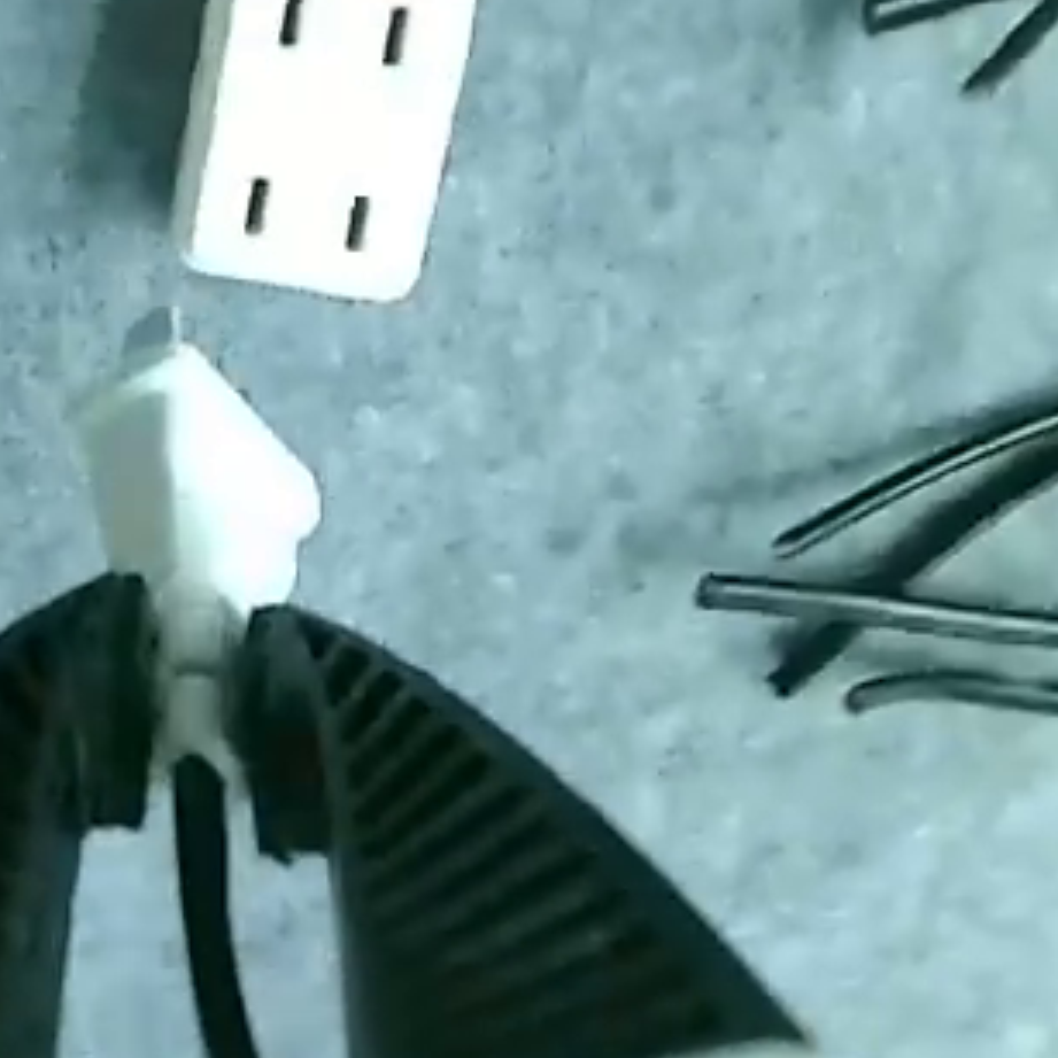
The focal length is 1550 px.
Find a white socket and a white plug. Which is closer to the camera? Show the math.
White socket: at (332, 63), depth: about 17.3 cm
White plug: at (198, 484), depth: about 13.9 cm
Depths: 13.9 < 17.3
Closer: white plug
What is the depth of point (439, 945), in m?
0.09
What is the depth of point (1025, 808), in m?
0.25
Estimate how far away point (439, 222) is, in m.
0.20
